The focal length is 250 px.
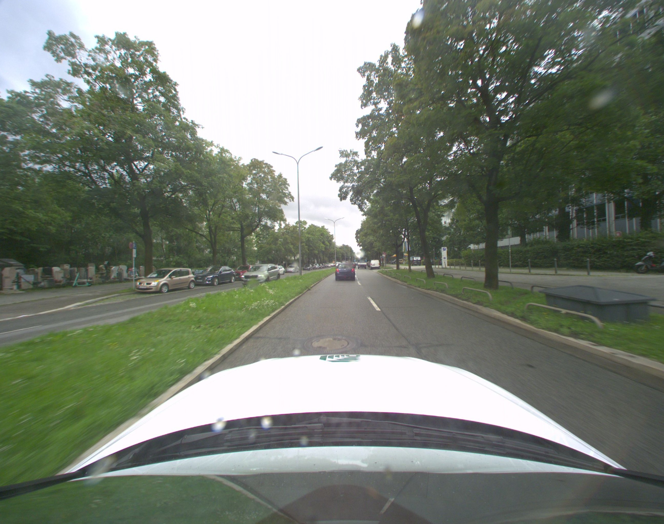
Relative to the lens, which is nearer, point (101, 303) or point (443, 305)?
point (443, 305)

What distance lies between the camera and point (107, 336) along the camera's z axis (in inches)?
179

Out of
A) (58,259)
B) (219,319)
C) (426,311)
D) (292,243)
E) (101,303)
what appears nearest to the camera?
(219,319)

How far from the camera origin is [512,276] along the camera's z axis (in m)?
14.9

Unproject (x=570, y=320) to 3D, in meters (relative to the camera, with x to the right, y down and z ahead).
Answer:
(4.84, 1.23, 5.14)

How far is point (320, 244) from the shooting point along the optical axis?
6740 centimetres

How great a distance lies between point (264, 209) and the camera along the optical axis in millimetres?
32029

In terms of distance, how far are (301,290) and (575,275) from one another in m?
14.0

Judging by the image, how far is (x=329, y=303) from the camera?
29.2ft

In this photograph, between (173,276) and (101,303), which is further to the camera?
(173,276)

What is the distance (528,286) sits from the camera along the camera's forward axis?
10.1 meters

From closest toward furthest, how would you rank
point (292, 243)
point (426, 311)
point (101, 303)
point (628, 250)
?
point (426, 311) → point (101, 303) → point (628, 250) → point (292, 243)

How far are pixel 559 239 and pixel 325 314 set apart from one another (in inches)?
1005

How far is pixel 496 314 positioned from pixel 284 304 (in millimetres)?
6236

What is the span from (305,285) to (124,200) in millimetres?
13139

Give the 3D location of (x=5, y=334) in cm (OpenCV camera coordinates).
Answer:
(-643, 142, 483)

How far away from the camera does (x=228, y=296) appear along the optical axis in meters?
8.76

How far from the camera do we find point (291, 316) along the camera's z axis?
697cm

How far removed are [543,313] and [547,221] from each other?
23.7 meters

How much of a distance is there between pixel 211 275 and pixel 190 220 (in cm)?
470

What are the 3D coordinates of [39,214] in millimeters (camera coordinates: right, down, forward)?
(-25381, -3852, 21222)

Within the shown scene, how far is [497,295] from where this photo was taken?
8.36m

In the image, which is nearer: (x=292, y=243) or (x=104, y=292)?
(x=104, y=292)
